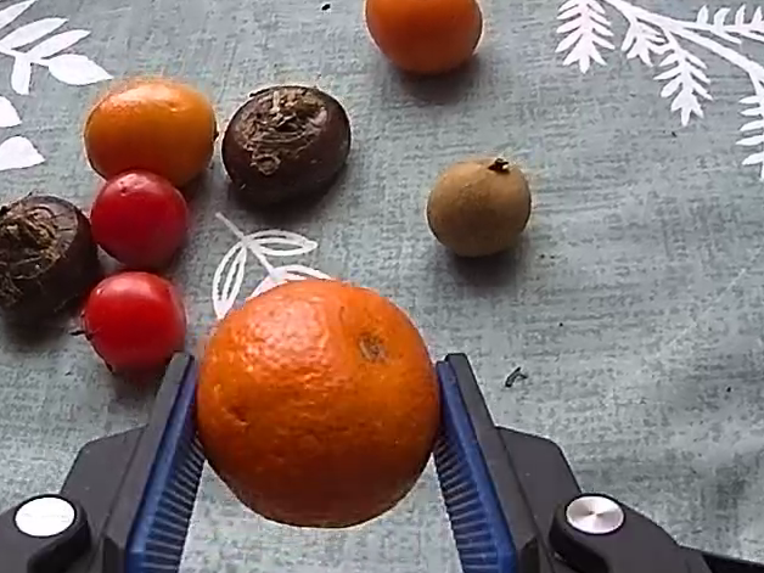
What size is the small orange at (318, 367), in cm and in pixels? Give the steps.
True span: about 3.7 cm
Opposite edges: (318, 280), (318, 526)
Apparent span = 526 - 280 = 246 px
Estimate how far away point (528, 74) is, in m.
0.246
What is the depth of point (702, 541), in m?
0.136
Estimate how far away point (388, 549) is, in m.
0.155
